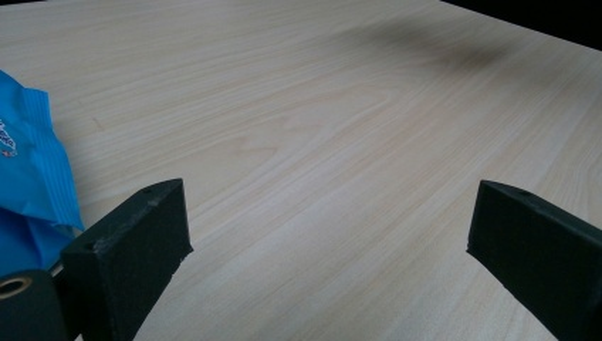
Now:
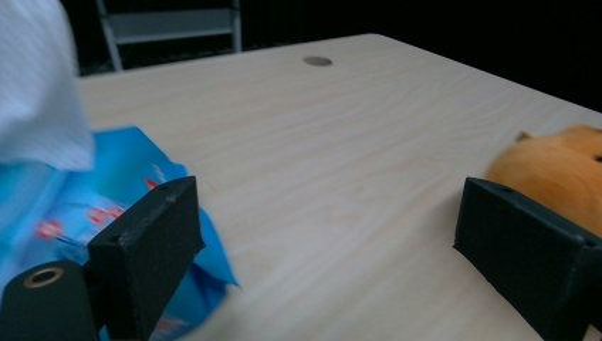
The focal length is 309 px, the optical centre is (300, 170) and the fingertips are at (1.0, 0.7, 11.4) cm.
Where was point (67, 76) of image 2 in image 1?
out of view
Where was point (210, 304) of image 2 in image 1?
[40, 252]
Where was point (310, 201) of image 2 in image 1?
[220, 133]
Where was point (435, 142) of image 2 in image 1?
[382, 70]
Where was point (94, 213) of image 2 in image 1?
out of view
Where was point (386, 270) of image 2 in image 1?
[301, 205]
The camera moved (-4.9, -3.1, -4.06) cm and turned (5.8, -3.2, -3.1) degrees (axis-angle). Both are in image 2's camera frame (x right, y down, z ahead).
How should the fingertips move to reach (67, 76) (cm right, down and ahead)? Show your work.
Match in image 1: out of view, so can't triangulate
Depth by eye ≈ 12.6 cm
Right of the camera = (x − centre x) × depth / focal length = (67 − 300) × 12.6 / 309 = -9.5 cm
Down from the camera = (y − centre y) × depth / focal length = (76 − 170) × 12.6 / 309 = -3.8 cm
From the fingertips = (right, down, depth) − fingertips = (-9.5, -3.8, 12.6) − (1.0, 0.7, 11.4) = (-10.5, -4.5, 1.2) cm
Between the fingers? no
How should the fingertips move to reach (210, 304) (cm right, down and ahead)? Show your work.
Match in image 1: (40, 252)
Lens distortion: small
Corrected for the turn = (40, 252) rotated by (-5.8, 3.2, 3.1) degrees = (56, 268)
Disparity in x = 56 − 210 = -154 px
Pixels from centre = 56 − 300 = -244 px
Depth = (focal length × move right − pixels from centre × move ahead) / disparity = (309 × (-4.9) − (-244) × (-4.06)) / (-154) = (-1514.1 − 990.64) / (-154) = -2504.74 / (-154) = 16.3 cm
Right of the camera = (x − centre x) × depth / focal length = (210 − 300) × 16.3 / 309 = -4.7 cm
Down from the camera = (y − centre y) × depth / focal length = (304 − 170) × 16.3 / 309 = 7.1 cm
From the fingertips = (right, down, depth) − fingertips = (-4.7, 7.1, 16.3) − (1.0, 0.7, 11.4) = (-5.7, 6.4, 4.9) cm
Between the fingers? no
